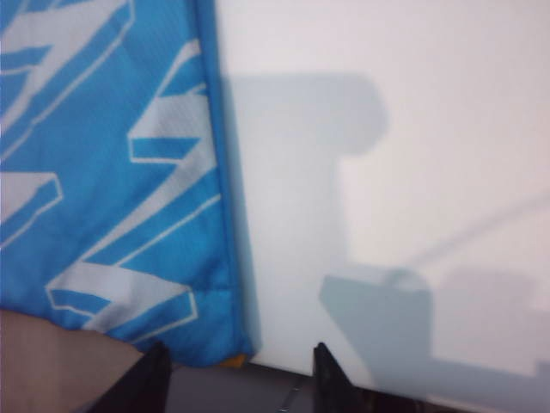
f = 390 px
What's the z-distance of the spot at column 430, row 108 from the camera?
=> Measured from the camera, the spot at column 430, row 108 is 128 millimetres away.
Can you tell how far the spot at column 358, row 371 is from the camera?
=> From the look of it, the spot at column 358, row 371 is 146 millimetres from the camera.
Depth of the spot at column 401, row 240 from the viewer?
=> The distance between the camera and the spot at column 401, row 240 comes out to 135 millimetres.
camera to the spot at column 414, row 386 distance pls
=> Measured from the camera, the spot at column 414, row 386 is 139 millimetres away.
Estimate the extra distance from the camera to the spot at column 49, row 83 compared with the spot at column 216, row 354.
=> Subtracting the depth of the spot at column 216, row 354 from that of the spot at column 49, row 83 gives 29 millimetres.
